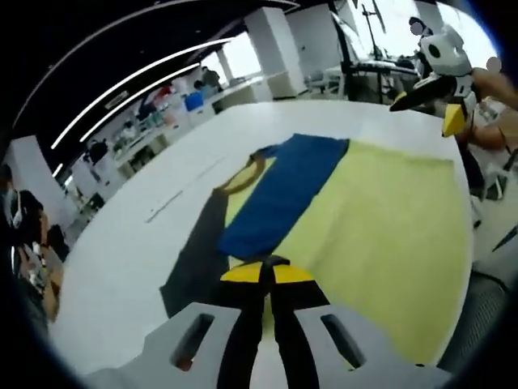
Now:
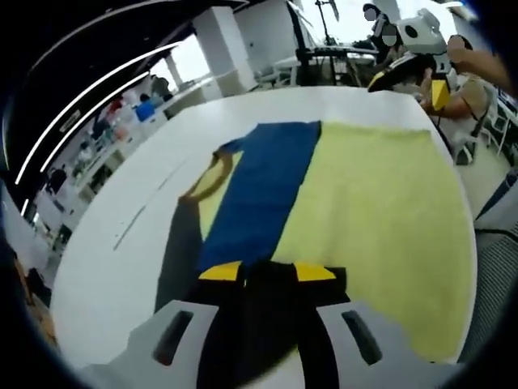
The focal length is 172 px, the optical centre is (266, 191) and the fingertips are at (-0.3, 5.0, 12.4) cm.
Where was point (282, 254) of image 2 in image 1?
[282, 250]
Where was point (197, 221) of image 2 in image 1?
[224, 212]
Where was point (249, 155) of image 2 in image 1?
[280, 162]
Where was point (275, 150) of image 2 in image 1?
[303, 161]
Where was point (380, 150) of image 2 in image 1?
[400, 174]
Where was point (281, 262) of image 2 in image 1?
[281, 256]
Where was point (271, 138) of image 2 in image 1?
[302, 149]
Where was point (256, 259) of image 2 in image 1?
[261, 250]
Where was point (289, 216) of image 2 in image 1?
[297, 221]
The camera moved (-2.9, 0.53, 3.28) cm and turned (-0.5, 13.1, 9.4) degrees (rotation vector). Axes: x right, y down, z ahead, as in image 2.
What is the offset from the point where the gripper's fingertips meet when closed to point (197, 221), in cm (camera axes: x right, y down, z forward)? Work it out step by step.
In image 1: (224, 212)
Lens distortion: too large to triangulate
Depth ~ 22.5 cm
Right of the camera ~ -9.5 cm
Down from the camera ~ 4.2 cm
From the fingertips = (right, down, depth) - fingertips = (-9.5, 4.2, 22.5) - (-0.3, 5.0, 12.4) = (-9.2, -0.8, 10.1) cm
Would closing now pinch that exact spot? no
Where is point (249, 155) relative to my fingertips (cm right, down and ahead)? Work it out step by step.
In image 1: (280, 162)
Lens distortion: small
Without the rotation = (280, 162) rotated by (0.5, -13.1, -9.4) degrees = (235, 161)
Disparity in x = 235 - 249 = -14 px
Pixels from centre = 235 - 266 = -31 px
Depth = (focal length * move right - pixels from centre * move ahead) / disparity = (172 * (-2.9) - (-31) * 3.28) / (-14) = (-498.8 - (-101.68)) / (-14) = -397.12 / (-14) = 28.4 cm
Right of the camera ~ -2.8 cm
Down from the camera ~ -6.1 cm
From the fingertips = (right, down, depth) - fingertips = (-2.8, -6.1, 28.4) - (-0.3, 5.0, 12.4) = (-2.5, -11.1, 16.0) cm
Would closing now pinch that exact spot? no
